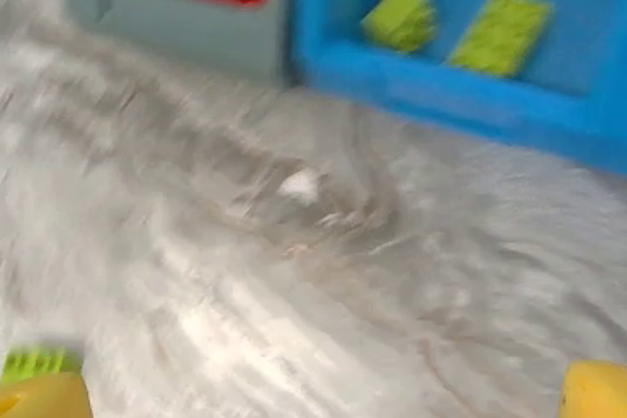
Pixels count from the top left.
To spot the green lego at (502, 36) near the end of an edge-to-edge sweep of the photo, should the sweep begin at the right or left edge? left
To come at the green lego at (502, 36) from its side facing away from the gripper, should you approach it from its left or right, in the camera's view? right
